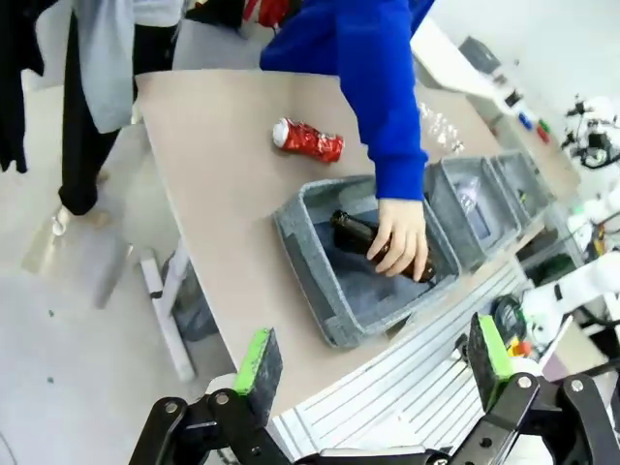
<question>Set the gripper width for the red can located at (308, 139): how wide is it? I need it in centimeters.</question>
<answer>About 5.4 centimeters.</answer>
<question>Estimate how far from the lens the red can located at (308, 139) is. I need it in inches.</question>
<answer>About 23.7 inches.</answer>
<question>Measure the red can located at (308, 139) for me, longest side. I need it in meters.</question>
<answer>About 0.132 meters.</answer>
